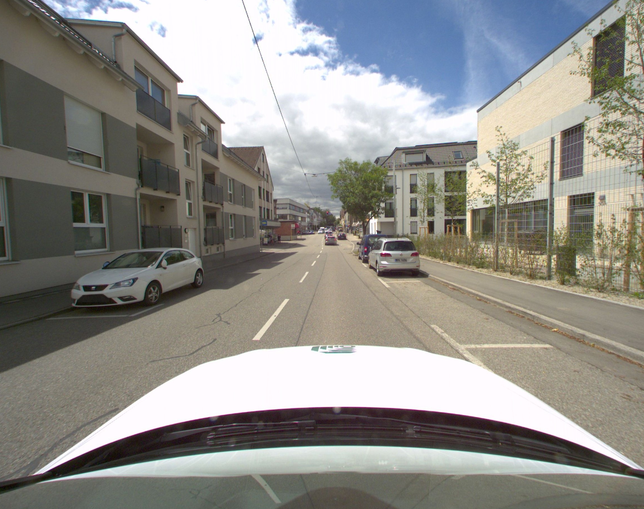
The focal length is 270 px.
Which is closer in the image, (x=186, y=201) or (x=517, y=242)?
(x=517, y=242)

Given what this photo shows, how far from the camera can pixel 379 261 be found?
1111 centimetres

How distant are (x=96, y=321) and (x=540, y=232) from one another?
1132 cm

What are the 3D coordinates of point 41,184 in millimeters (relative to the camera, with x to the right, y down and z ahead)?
(-7955, -1979, 7866)

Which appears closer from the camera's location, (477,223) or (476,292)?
(476,292)

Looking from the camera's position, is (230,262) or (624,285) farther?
(230,262)

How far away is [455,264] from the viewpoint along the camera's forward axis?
13.0 m

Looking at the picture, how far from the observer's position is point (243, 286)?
9387 millimetres

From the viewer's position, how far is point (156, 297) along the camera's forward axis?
724cm

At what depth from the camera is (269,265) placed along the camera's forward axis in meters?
16.2

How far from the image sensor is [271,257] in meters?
23.5

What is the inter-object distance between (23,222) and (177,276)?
4062 mm

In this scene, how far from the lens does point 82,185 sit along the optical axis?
29.7 ft

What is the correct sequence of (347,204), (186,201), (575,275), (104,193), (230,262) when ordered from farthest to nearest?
(347,204) → (230,262) → (186,201) → (104,193) → (575,275)

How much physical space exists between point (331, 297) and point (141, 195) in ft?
35.0

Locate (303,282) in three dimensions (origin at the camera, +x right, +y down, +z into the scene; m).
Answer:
(-0.65, 1.00, 10.00)

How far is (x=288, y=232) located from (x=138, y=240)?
4906 cm

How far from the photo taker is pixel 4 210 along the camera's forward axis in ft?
27.2

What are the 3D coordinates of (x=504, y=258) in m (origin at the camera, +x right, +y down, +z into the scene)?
(6.23, 0.13, 9.05)

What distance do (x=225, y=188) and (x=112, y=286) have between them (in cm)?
1591

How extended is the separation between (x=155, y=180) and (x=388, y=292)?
38.0 ft

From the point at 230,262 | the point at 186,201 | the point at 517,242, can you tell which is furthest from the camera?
the point at 230,262

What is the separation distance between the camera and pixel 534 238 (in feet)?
26.1
